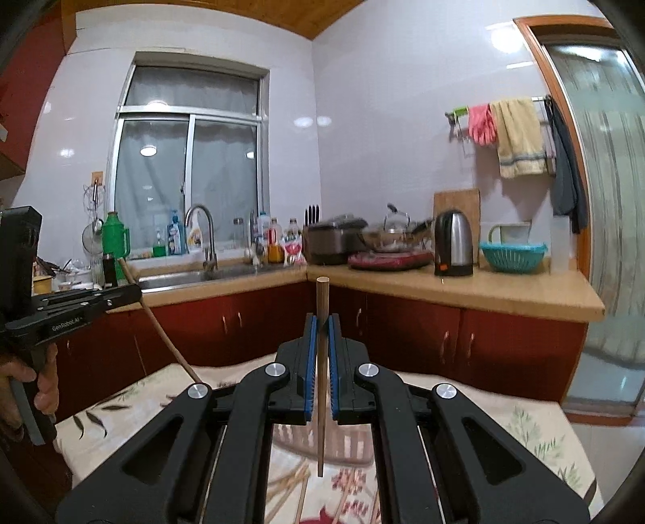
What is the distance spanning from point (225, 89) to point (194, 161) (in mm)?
700

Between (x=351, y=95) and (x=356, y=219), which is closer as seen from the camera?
(x=356, y=219)

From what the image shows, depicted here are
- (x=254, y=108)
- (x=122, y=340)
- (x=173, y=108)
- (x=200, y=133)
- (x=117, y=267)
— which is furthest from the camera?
(x=254, y=108)

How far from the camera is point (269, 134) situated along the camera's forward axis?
1607mm

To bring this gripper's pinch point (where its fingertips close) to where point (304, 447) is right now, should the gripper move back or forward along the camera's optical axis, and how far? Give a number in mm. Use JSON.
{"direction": "forward", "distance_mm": 186}

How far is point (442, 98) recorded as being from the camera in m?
1.023

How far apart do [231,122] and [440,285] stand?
1748mm

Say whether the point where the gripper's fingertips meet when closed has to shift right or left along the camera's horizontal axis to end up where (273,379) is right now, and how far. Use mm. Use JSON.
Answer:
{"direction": "left", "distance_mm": 18}

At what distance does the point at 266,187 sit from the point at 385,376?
5.662 ft

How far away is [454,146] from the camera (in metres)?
1.045

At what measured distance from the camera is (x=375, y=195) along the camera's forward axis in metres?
1.496

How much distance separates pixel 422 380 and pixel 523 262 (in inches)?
21.60

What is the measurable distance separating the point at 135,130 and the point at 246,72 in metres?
0.989

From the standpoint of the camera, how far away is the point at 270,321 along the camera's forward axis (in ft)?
3.411

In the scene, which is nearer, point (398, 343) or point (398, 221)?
point (398, 343)

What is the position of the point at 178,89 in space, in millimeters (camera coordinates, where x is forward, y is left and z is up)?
(1333, 1109, 1307)

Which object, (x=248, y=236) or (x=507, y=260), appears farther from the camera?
(x=248, y=236)

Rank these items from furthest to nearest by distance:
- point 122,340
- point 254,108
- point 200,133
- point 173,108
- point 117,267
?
1. point 254,108
2. point 200,133
3. point 173,108
4. point 117,267
5. point 122,340

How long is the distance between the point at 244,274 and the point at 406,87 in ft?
4.607

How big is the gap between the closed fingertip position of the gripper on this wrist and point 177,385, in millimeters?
609

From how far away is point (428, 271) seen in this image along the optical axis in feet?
2.972

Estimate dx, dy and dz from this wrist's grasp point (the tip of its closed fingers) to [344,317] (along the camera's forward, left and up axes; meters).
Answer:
(0.853, -0.087, -0.195)

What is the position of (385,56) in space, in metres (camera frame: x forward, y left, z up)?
(1.232, -0.423, 1.383)

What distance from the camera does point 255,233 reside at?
1.487m

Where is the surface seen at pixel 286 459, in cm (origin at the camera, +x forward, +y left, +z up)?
(31.2, 6.0, -33.4)

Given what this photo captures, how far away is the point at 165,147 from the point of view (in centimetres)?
134.3

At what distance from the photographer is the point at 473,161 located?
98.1 centimetres
